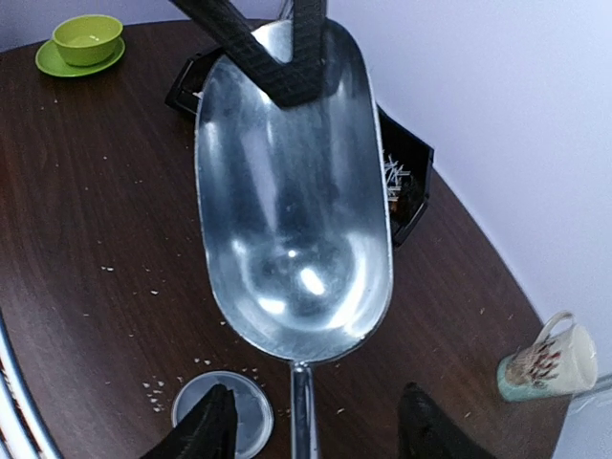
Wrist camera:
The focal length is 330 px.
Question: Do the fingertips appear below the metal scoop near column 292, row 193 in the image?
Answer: Yes

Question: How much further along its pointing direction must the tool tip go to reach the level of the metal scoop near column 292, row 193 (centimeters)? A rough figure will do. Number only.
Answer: 5

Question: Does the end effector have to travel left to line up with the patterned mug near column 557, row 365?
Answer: No

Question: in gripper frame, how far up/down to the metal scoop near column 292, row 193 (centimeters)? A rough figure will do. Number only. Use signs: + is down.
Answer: -5

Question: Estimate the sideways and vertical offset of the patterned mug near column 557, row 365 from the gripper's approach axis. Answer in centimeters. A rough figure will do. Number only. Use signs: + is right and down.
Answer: [32, 20]

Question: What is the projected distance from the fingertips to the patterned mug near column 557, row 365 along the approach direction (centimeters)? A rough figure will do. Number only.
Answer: 15

